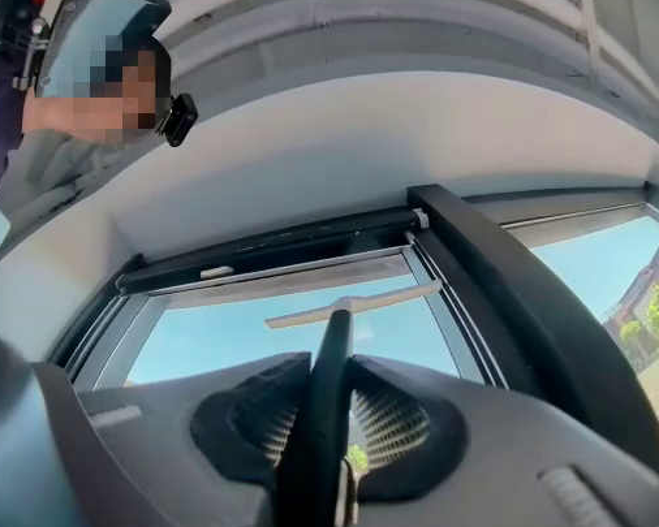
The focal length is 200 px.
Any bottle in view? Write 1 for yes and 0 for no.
0

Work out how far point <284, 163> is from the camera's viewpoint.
0.388 m.

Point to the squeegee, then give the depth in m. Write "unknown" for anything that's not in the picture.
<324, 375>, 0.099 m

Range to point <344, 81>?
0.295 m.

